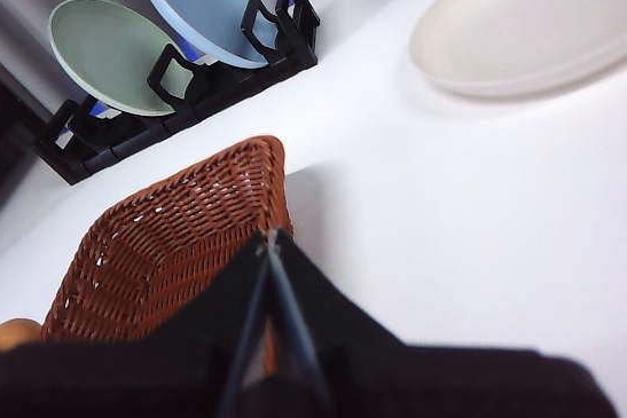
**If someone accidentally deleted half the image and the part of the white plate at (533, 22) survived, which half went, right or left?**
left

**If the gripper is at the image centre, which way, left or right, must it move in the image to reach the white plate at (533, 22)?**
right

